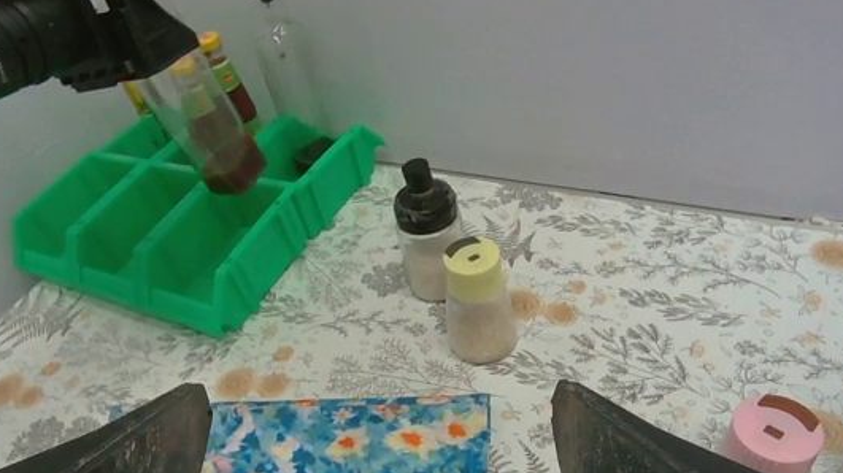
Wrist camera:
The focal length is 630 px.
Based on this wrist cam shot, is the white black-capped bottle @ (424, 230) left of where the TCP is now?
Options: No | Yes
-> No
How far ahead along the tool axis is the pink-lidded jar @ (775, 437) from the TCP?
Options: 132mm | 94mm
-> 94mm
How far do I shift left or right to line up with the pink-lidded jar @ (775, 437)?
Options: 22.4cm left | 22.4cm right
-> 22.4cm right
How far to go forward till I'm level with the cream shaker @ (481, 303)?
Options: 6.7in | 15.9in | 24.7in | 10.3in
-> 10.3in
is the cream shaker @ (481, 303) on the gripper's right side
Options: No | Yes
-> Yes
